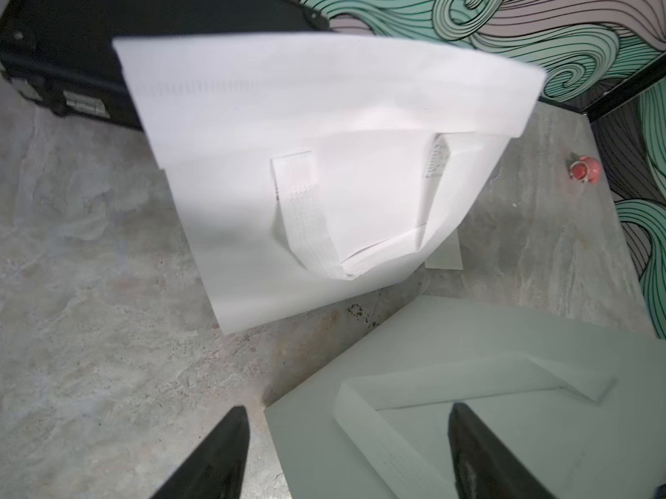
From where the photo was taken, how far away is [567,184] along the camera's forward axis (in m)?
0.557

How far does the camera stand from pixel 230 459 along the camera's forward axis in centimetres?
7.8

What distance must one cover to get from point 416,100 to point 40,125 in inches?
15.09

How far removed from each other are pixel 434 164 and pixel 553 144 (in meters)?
0.578

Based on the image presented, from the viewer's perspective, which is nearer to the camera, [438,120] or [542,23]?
[438,120]

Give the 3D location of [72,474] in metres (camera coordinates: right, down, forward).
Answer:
(-0.219, 0.178, 0.246)

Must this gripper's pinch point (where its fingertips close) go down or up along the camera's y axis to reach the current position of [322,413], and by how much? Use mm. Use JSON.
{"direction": "down", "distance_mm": 74}

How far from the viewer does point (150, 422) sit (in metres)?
0.269

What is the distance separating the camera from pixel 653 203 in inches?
22.66

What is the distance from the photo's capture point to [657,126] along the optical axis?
57.6 centimetres

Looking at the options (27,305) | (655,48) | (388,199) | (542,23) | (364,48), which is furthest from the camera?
(655,48)

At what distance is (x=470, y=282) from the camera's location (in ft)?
1.362

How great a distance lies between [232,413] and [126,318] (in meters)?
0.261

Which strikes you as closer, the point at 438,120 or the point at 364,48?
the point at 364,48

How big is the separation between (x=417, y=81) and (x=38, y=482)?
40.0cm

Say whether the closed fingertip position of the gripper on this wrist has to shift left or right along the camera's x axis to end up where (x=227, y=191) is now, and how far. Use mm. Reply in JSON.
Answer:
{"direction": "left", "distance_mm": 59}

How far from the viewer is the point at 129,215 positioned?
0.311 metres

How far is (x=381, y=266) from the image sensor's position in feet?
0.834

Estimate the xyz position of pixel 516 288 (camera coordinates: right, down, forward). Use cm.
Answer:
(30.1, 6.0, 44.0)

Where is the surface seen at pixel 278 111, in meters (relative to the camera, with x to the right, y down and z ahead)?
(-0.025, -0.060, 0.132)

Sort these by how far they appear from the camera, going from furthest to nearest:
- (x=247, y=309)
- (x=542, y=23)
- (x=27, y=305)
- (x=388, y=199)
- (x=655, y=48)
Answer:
(x=655, y=48) > (x=542, y=23) > (x=27, y=305) > (x=247, y=309) > (x=388, y=199)

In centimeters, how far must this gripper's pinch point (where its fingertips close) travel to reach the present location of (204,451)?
4.4

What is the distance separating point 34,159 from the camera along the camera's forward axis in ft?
0.986

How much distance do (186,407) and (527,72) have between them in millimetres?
376

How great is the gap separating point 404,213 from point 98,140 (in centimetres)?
33.9

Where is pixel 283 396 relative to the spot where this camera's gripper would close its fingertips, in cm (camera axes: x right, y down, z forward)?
(-5.8, 9.7, 21.0)

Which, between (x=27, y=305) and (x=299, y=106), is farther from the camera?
(x=27, y=305)
